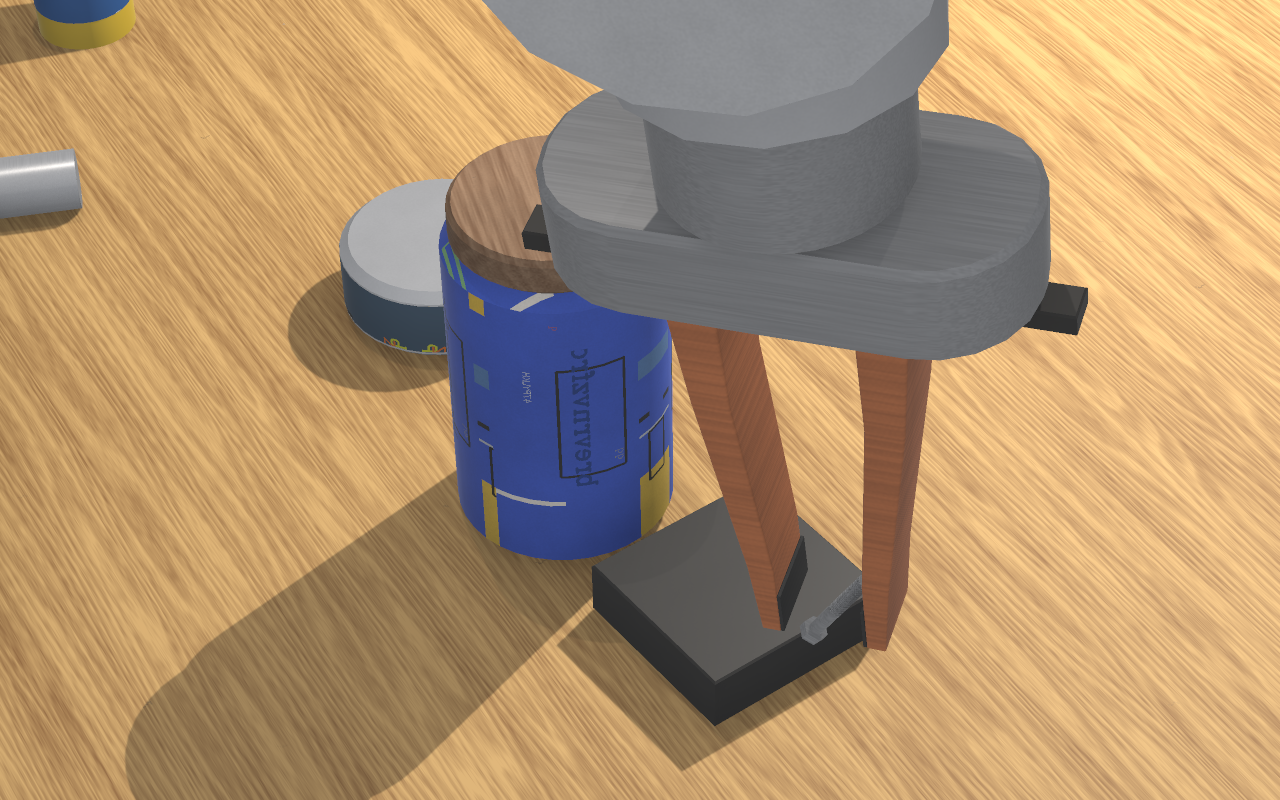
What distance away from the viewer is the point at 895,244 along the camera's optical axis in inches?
23.67

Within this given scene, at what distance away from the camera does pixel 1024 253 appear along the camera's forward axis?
600mm

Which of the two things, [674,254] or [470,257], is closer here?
[674,254]

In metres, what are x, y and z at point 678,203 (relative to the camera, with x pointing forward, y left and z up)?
(0.603, -0.008, 0.042)

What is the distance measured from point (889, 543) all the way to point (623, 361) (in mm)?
352

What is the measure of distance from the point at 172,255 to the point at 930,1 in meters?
0.78

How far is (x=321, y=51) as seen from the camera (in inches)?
53.41

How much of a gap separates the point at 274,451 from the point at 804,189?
1.942 feet

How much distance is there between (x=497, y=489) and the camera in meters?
1.07

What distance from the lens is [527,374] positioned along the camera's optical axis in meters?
1.02

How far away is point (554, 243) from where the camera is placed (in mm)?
635

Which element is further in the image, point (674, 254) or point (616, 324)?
point (616, 324)

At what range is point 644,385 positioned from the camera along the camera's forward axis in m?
1.05

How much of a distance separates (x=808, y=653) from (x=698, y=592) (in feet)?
0.15

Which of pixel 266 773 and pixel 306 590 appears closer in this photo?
pixel 266 773

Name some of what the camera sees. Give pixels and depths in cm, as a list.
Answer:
- jar (546, 381): 102.6 cm

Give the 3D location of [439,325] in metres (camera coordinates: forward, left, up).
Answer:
(1.172, 0.084, 0.031)

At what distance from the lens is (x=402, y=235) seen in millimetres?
1193
